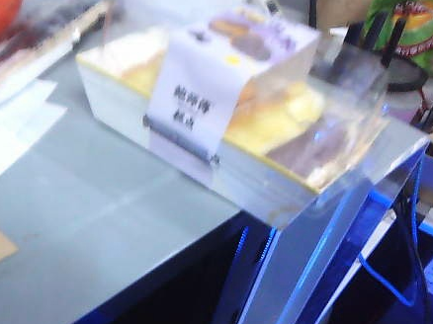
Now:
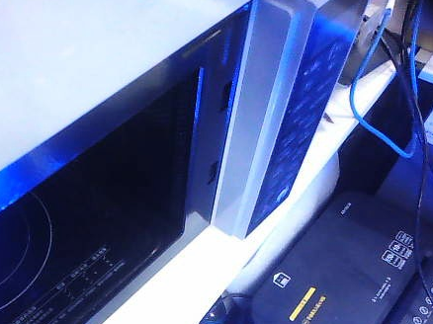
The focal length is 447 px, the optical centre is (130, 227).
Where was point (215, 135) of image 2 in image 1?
[242, 286]
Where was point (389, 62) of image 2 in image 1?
[391, 210]
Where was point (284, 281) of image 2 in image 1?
out of view
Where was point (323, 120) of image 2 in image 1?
hidden
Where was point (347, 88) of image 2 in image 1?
hidden
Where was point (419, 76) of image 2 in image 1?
[420, 227]
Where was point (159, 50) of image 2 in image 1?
[215, 215]
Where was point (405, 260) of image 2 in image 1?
out of view
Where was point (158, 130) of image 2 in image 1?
[184, 275]
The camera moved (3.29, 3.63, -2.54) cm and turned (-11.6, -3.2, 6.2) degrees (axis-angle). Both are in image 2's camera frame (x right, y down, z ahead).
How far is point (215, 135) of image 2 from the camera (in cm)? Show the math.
In image 1: (242, 286)
Lens distortion: small
Corrected for the turn = (242, 286) rotated by (11.6, 3.2, -6.2) degrees = (269, 182)
Parallax in x = 269 - 215 = 54 px
Pixels from centre = 269 - 130 = 139 px
Depth = (focal length · move right - pixels from centre · move ahead) / parallax = (447 · 3.29 - 139 · (-2.54)) / 54 = (1470.63 - (-353.06)) / 54 = 1823.69 / 54 = 33.8 cm
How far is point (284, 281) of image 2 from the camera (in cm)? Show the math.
In image 1: out of view, so can't triangulate
Depth by eye ≈ 69.9 cm
